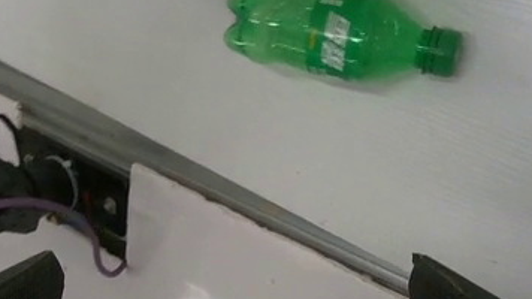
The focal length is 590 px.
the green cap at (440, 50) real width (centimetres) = 2.6
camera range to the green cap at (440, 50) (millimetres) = 374
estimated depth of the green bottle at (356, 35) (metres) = 0.375
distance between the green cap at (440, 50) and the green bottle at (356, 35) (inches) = 2.1
